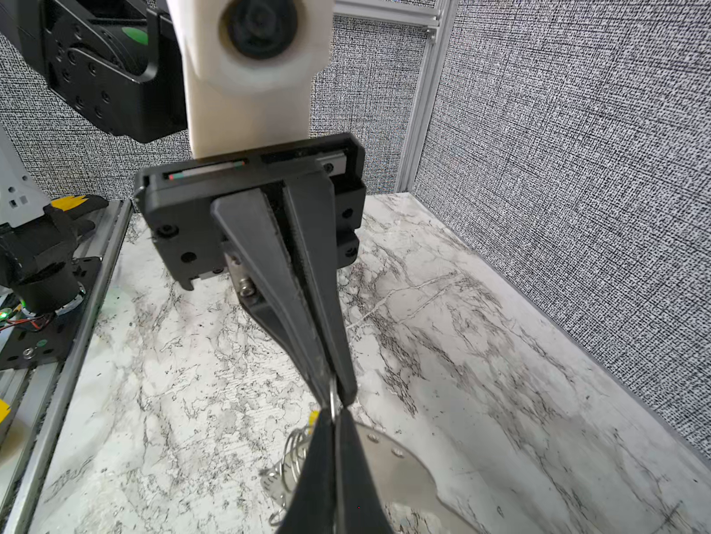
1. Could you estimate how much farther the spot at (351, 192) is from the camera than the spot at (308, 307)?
39mm
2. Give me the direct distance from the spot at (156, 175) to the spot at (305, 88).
67mm
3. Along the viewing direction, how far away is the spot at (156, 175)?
113mm
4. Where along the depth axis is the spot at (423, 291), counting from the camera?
560mm
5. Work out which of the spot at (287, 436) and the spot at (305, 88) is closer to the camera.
the spot at (305, 88)
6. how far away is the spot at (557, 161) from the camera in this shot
542mm
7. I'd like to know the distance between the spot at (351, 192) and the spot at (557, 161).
547mm
